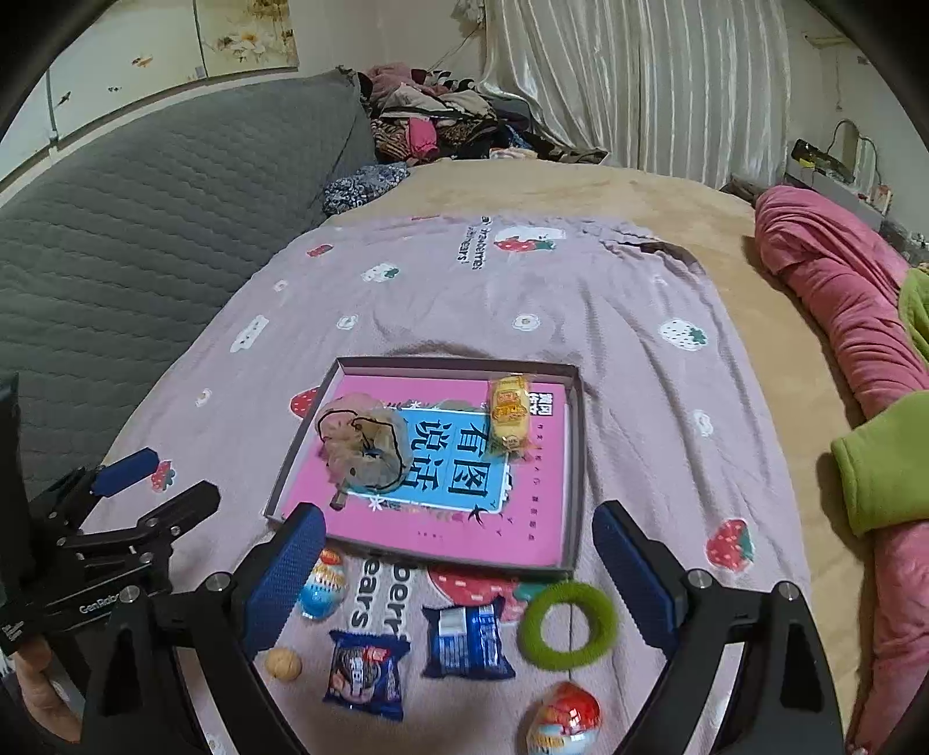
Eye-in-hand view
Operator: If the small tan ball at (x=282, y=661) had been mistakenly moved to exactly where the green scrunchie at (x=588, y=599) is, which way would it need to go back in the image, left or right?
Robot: left
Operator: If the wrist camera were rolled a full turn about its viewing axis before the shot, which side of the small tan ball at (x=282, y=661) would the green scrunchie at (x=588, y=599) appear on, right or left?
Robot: right
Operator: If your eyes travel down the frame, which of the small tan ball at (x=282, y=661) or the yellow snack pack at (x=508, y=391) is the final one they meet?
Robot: the small tan ball
